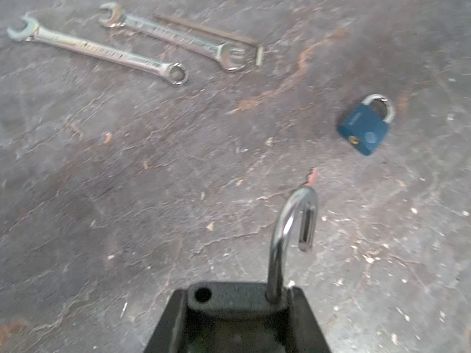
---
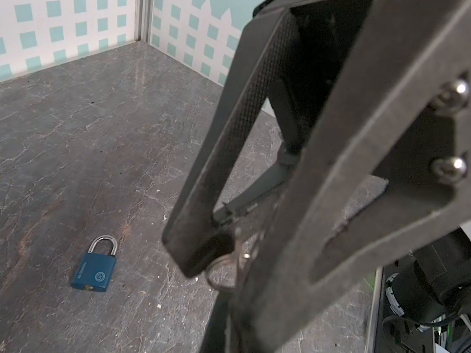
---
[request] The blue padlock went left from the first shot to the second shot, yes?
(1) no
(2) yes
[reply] (2)
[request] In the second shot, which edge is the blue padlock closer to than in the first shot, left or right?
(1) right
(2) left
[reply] (2)
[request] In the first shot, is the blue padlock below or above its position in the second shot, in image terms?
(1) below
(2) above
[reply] (2)
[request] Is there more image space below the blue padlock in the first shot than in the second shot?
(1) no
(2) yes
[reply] (2)
